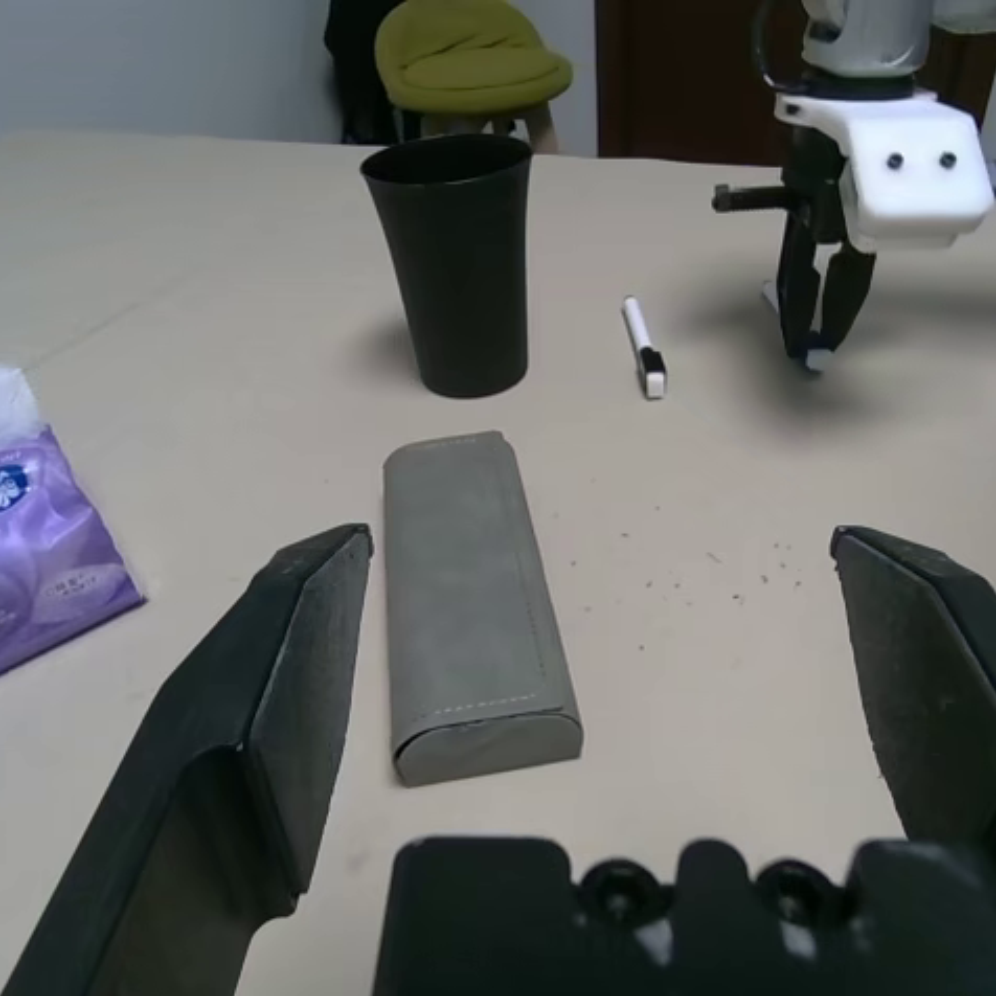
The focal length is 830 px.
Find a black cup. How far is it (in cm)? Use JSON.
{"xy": [448, 193], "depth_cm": 35.4}
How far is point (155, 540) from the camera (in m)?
0.357
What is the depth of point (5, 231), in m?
0.693
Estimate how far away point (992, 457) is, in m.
0.358
